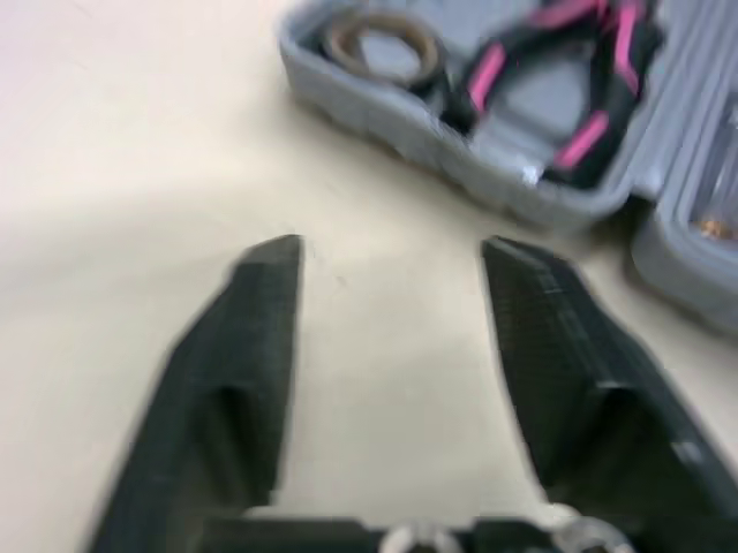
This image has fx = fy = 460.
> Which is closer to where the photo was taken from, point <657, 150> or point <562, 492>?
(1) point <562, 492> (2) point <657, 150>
(1)
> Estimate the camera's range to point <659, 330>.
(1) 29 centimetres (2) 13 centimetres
(2)
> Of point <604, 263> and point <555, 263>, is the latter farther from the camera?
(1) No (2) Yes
(1)
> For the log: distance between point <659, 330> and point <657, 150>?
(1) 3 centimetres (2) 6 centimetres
(2)
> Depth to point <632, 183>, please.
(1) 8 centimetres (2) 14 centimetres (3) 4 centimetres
(2)
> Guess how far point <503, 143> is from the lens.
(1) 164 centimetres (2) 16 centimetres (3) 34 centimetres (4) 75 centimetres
(2)
